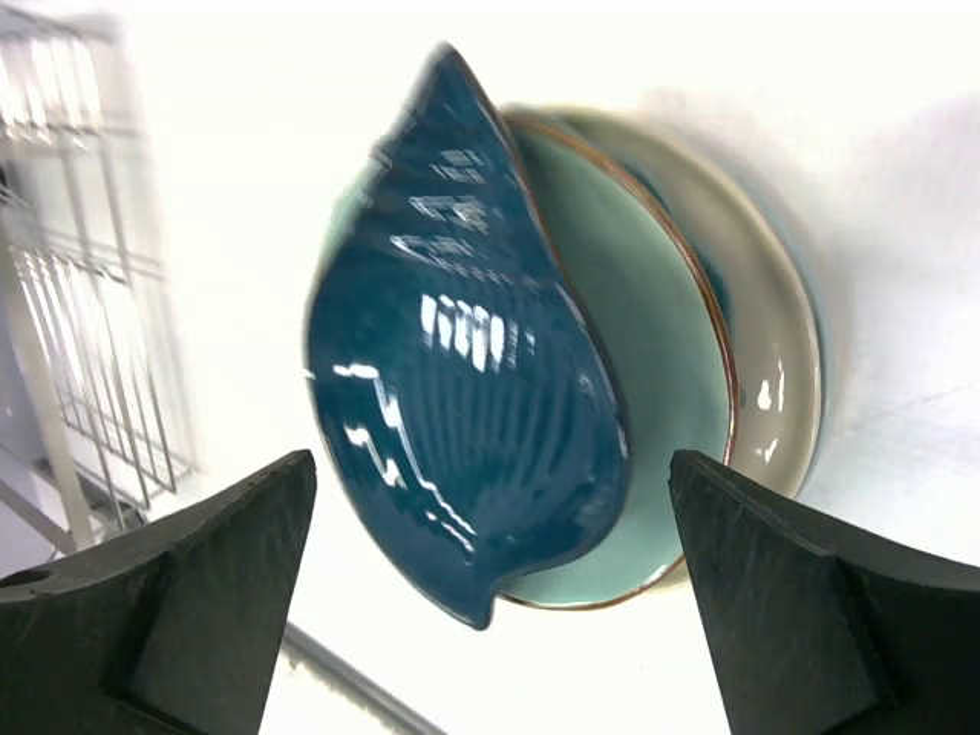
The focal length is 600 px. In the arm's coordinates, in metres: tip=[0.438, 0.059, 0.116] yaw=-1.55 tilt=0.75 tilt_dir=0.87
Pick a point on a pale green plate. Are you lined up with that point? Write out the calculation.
Pale green plate: pixel (659, 352)
Going straight down, the gripper lands at: (580, 398)
Error right in the picture ~ 0.016 m
Error up in the picture ~ 0.012 m
Picture right, in the arm's axes = (cos(yaw), sin(yaw)) = (cos(-1.55), sin(-1.55)) = (0.021, -1.000)
Picture up, in the arm's axes = (-sin(yaw), cos(yaw)) = (1.000, 0.021)
Move = error right * picture right + error up * picture up = 0.016 * (0.021, -1.000) + 0.012 * (1.000, 0.021) = (0.012, -0.016) m
New position = tip + move = (0.438, 0.059) + (0.012, -0.016) = (0.450, 0.043) m
Distance to move = sqrt(0.012**2 + (-0.016)**2) = 0.02000 m
Lined up (within 0.02 m)? 0.02000 >= 0.02, so no
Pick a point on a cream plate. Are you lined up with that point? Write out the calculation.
Cream plate: pixel (774, 369)
Going straight down, the gripper lands at: (580, 398)
Error right in the picture ~ 0.046 m
Error up in the picture ~ 0.001 m
Picture right, in the arm's axes = (cos(yaw), sin(yaw)) = (cos(-1.55), sin(-1.55)) = (0.021, -1.000)
Picture up, in the arm's axes = (-sin(yaw), cos(yaw)) = (1.000, 0.021)
Move = error right * picture right + error up * picture up = 0.046 * (0.021, -1.000) + 0.001 * (1.000, 0.021) = (0.002, -0.046) m
New position = tip + move = (0.438, 0.059) + (0.002, -0.046) = (0.440, 0.013) m
Distance to move = sqrt(0.002**2 + (-0.046)**2) = 0.046 m
Lined up (within 0.02 m)? 0.046 >= 0.02, so no
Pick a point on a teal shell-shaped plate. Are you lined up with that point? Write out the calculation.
Teal shell-shaped plate: pixel (461, 339)
Going straight down, the gripper lands at: (580, 398)
Error right in the picture ~ -0.051 m
Error up in the picture ~ 0.008 m
Picture right, in the arm's axes = (cos(yaw), sin(yaw)) = (cos(-1.55), sin(-1.55)) = (0.021, -1.000)
Picture up, in the arm's axes = (-sin(yaw), cos(yaw)) = (1.000, 0.021)
Move = error right * picture right + error up * picture up = -0.051 * (0.021, -1.000) + 0.008 * (1.000, 0.021) = (0.007, 0.051) m
New position = tip + move = (0.438, 0.059) + (0.007, 0.051) = (0.445, 0.110) m
Distance to move = sqrt(0.007**2 + 0.051**2) = 0.051 m
Lined up (within 0.02 m)? 0.051 >= 0.02, so no
